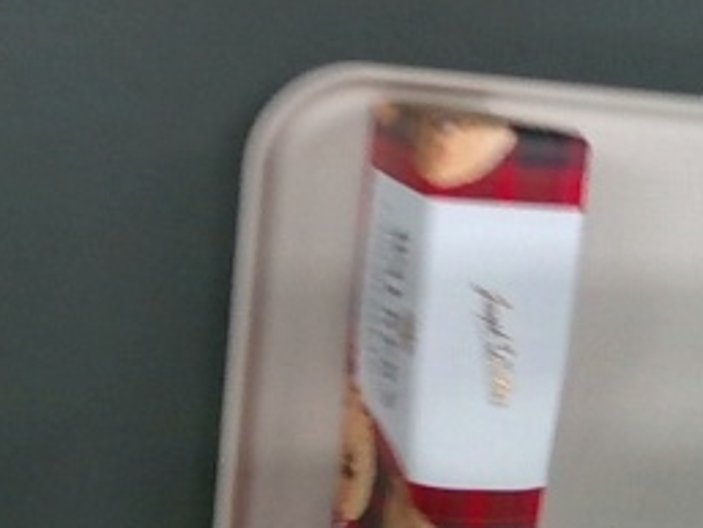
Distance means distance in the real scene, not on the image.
The distance from the spot at pixel [521, 23] to the spot at pixel [58, 482] is 0.193 m.
Along the camera's viewing axis, the spot at pixel [91, 272] is 0.306 m out.
Measured from the camera, the spot at pixel [58, 482] is 0.318 m away.
The estimated depth of the spot at pixel [521, 23] from the camera is 0.308 m.
In this image, the depth of the spot at pixel [491, 39] is roughly 0.307 m.
